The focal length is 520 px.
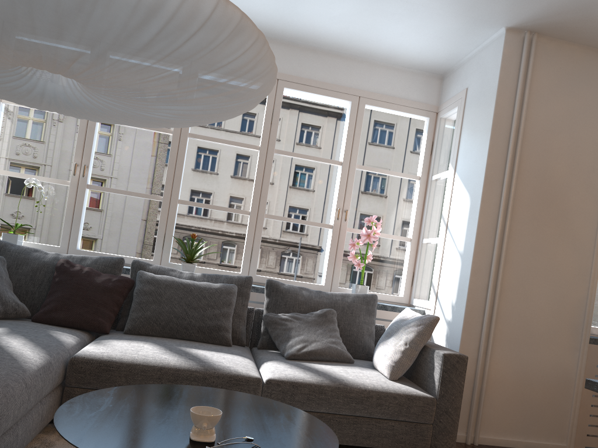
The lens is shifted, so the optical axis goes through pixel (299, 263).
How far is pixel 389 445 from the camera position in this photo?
276 centimetres

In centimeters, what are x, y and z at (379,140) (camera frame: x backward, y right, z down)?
(-5413, 842, -1279)

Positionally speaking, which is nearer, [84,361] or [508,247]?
[84,361]

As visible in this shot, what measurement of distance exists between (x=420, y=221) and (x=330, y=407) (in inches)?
86.1

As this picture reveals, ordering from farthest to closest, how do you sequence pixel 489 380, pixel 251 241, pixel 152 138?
pixel 152 138
pixel 251 241
pixel 489 380

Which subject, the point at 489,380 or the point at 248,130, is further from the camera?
the point at 248,130

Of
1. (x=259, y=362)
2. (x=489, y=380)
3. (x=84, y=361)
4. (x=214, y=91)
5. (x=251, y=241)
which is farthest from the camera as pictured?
(x=251, y=241)

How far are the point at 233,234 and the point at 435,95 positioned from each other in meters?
54.8

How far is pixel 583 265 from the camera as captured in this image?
358 centimetres

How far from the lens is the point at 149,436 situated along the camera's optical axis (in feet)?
4.58

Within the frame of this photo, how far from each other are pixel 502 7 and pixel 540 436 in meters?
2.83

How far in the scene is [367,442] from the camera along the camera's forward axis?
273 cm

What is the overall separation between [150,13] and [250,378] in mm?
1839

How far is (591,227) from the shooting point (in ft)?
11.8

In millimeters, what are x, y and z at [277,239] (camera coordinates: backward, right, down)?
(-57892, -2389, -2619)

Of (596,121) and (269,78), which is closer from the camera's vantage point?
(269,78)

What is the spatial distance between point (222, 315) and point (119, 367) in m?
0.87

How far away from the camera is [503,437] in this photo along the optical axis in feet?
11.5

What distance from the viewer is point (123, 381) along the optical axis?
252 centimetres

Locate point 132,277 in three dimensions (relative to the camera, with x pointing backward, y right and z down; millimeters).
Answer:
(-3416, -1099, 100)

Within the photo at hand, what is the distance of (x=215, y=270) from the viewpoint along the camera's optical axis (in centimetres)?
409

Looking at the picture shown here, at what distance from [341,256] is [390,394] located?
5.53 feet

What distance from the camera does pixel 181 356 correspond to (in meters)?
2.73
